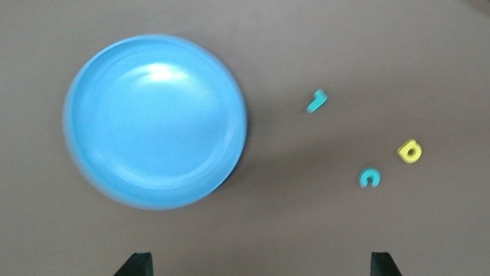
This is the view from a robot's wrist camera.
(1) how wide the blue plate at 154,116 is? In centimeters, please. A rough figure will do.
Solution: 20 cm
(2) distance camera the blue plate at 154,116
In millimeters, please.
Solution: 431 mm
